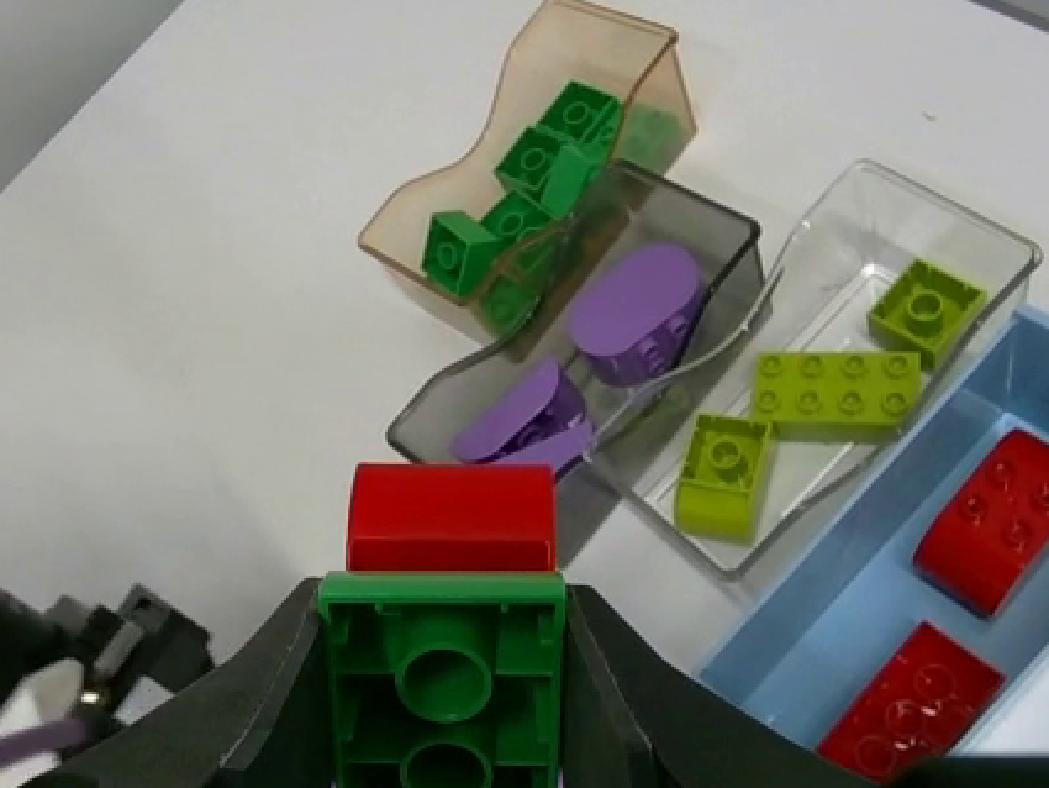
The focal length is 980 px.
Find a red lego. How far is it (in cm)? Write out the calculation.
Location: (450, 517)
Edges: (349, 517), (556, 517)
Apparent span = 556 - 349 = 207 px
Real span ≈ 3.1 cm
Depth = focal length × real span / apparent span = 980 × 3.1 / 207 = 14.7 cm
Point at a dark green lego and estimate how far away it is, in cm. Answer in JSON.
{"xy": [443, 786], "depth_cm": 13.7}
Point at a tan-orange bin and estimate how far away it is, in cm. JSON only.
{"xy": [596, 13], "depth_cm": 46.0}
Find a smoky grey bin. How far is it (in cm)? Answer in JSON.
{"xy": [452, 391], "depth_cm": 42.9}
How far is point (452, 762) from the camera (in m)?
0.139
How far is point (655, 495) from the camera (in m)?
0.425
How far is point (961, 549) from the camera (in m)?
0.330
